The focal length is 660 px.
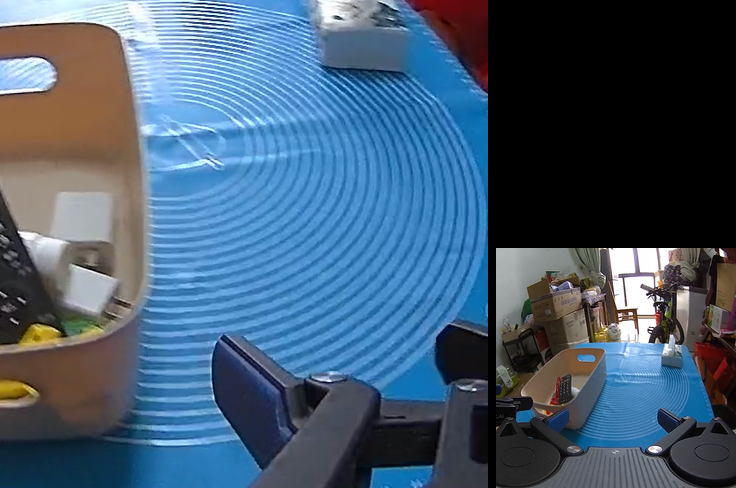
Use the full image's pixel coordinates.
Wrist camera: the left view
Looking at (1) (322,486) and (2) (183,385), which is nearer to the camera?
(1) (322,486)

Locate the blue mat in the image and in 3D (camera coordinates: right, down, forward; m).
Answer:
(307, 208), at (0.050, -0.027, 0.513)

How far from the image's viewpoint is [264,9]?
0.737 m

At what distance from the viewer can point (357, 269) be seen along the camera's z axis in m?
0.473

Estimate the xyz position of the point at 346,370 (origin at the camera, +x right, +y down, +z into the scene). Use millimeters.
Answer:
(68, 80, 416)

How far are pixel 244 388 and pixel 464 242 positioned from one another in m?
0.416

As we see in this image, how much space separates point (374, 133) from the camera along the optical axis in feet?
1.924

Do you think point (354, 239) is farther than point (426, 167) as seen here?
No

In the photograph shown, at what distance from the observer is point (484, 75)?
1.207 m

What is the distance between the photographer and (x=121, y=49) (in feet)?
1.475

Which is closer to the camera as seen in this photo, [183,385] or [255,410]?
[255,410]

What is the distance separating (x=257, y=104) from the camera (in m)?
0.603

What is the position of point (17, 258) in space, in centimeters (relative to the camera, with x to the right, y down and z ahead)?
(-13.1, 0.9, 36.8)

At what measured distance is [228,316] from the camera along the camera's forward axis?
0.437 meters

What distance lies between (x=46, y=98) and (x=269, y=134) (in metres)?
0.195

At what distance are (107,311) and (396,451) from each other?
327 millimetres

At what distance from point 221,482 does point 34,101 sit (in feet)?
1.075

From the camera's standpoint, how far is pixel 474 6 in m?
1.210
